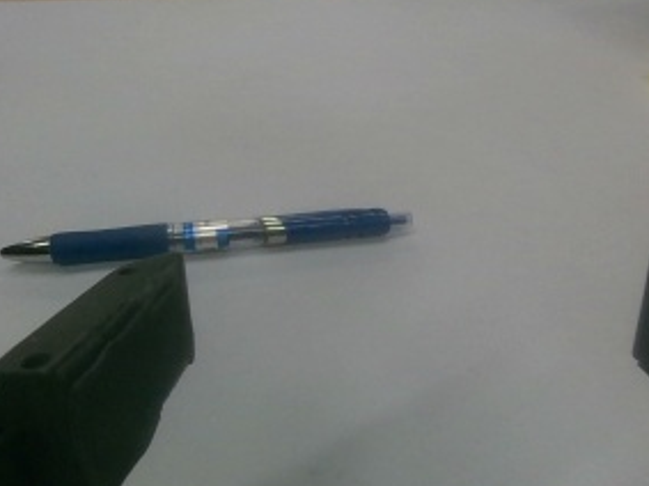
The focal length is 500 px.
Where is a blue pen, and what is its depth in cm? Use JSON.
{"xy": [122, 244], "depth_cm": 18.0}
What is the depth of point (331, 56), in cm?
33.6
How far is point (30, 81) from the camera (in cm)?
26.7
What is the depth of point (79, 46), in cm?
30.2
